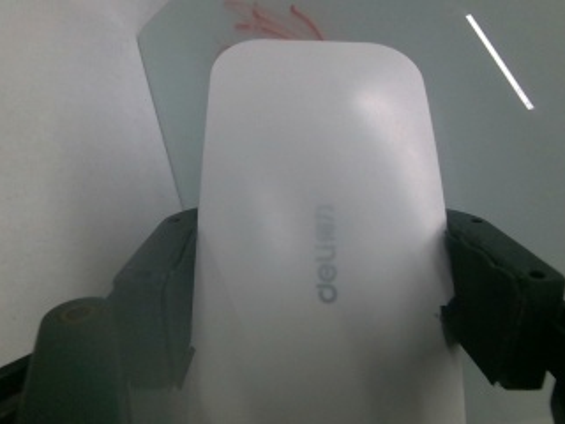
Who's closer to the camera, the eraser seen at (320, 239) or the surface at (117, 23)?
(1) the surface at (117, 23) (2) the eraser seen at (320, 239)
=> 2
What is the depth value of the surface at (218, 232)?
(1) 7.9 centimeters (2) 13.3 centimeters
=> 1
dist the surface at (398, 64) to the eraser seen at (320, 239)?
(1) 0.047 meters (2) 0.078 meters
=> 1
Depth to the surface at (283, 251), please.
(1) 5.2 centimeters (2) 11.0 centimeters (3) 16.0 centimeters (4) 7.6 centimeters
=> 4
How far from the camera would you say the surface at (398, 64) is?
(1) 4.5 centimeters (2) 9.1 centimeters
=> 2
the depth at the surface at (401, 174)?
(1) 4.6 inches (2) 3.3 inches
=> 2
